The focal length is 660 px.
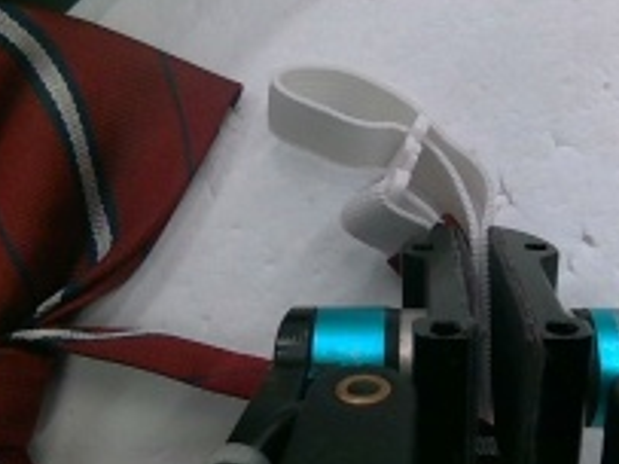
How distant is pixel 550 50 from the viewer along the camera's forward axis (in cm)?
12.3

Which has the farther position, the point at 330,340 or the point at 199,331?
the point at 199,331

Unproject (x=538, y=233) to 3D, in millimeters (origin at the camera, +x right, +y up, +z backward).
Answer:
(41, 0, -115)

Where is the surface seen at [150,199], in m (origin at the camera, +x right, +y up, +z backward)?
(-0.029, 0.006, -0.130)

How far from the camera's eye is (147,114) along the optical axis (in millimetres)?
128

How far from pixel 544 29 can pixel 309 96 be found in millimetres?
54

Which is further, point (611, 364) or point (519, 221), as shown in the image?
point (519, 221)

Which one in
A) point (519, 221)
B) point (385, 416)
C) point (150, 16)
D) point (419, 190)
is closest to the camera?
point (385, 416)

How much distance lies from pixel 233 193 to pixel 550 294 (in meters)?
0.07

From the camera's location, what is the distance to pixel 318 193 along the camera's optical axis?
12.5cm

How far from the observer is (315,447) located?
6.1 centimetres

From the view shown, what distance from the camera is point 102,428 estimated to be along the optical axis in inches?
4.85

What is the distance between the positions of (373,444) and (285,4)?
0.10 m

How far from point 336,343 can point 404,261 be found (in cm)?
1.8

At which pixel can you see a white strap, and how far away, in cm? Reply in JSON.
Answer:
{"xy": [373, 138], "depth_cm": 9.8}

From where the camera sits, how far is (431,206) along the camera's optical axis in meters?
0.10

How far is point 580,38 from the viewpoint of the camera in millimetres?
122

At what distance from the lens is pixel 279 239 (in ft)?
0.41
